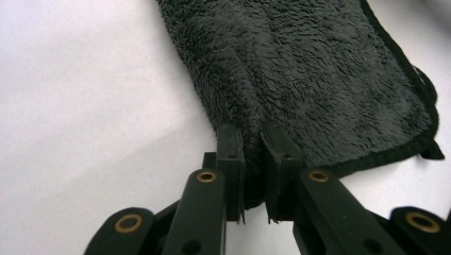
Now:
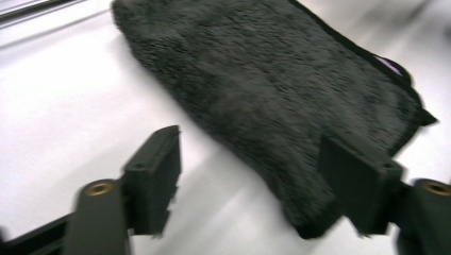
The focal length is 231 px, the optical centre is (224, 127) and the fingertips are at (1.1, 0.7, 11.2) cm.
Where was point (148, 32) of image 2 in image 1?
out of view
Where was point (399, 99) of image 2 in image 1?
[411, 110]
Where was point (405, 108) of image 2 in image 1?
[414, 123]
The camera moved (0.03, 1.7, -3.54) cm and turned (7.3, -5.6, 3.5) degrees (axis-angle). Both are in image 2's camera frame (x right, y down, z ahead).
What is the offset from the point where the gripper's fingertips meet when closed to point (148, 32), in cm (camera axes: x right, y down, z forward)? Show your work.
In image 1: out of view, so can't triangulate
Depth: about 15.6 cm
Right of the camera = (x - centre x) * depth / focal length = (148 - 224) * 15.6 / 231 = -5.1 cm
Down from the camera = (y - centre y) * depth / focal length = (32 - 127) * 15.6 / 231 = -6.4 cm
Offset = (right, down, depth) - fingertips = (-5.1, -6.4, 15.6) - (1.1, 0.7, 11.2) = (-6.2, -7.1, 4.4) cm
Would closing now pinch that exact spot? no
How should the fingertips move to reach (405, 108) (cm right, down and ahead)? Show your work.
In image 1: (414, 123)
Lens distortion: small
Corrected for the turn = (414, 123) rotated by (-7.3, 5.6, -3.5) degrees = (456, 140)
Shift in x = 456 - 405 = 51 px
Pixels from centre = 456 - 224 = 232 px
Depth = (focal length * move right - pixels from centre * move ahead) / shift = (231 * 0.03 - 232 * (-3.54)) / 51 = (6.93 - (-821.28)) / 51 = 828.21 / 51 = 16.2 cm
Right of the camera: about 12.9 cm
Down from the camera: about -1.3 cm
Offset = (right, down, depth) - fingertips = (12.9, -1.3, 16.2) - (1.1, 0.7, 11.2) = (11.8, -2.0, 5.0) cm
Would closing now pinch that exact spot? no
